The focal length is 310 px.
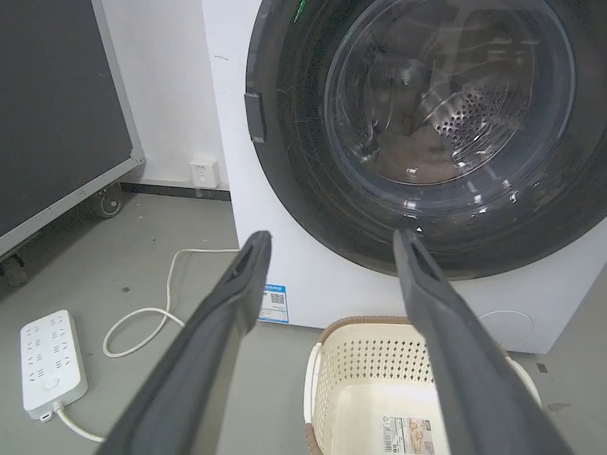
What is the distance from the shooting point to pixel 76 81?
917mm

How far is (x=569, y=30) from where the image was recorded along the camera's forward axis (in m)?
0.296

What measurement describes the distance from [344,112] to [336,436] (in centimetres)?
51.0

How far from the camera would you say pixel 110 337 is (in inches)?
27.15

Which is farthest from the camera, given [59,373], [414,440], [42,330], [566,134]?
[42,330]

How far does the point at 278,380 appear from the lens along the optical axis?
575mm

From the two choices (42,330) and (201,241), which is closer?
(42,330)

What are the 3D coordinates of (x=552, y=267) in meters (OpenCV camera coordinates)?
(0.405, 0.065, 0.444)

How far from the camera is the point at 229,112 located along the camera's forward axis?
0.439m

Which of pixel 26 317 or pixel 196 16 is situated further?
pixel 196 16

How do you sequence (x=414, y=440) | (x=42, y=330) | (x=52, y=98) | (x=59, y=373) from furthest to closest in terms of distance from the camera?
1. (x=52, y=98)
2. (x=42, y=330)
3. (x=59, y=373)
4. (x=414, y=440)

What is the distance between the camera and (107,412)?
55.1cm

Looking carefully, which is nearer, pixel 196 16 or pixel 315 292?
pixel 315 292

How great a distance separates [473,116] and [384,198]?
0.549ft

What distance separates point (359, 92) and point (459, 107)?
13.9cm

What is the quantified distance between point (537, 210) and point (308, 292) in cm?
39.7

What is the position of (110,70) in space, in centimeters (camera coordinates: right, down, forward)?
(-59.8, -49.0, 102.0)

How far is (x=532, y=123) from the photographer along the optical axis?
0.375 metres

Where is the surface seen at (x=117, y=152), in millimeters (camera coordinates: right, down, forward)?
(-609, -248, 1084)

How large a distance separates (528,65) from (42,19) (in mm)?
1075

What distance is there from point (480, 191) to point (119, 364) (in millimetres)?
743

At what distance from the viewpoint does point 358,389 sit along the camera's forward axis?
0.541m

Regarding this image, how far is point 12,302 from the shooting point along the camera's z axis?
2.611 ft
